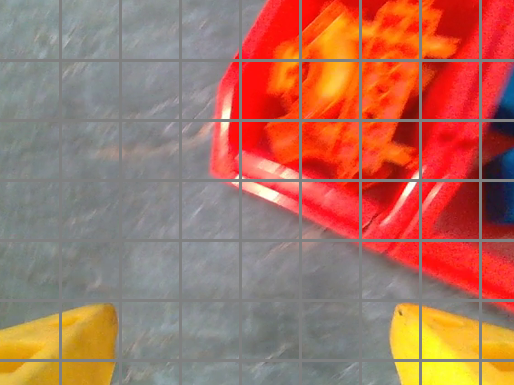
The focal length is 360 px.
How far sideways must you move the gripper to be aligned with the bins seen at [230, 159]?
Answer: It comes to 0.6 inches left.
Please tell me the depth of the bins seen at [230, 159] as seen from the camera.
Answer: Estimated at 8.7 inches.
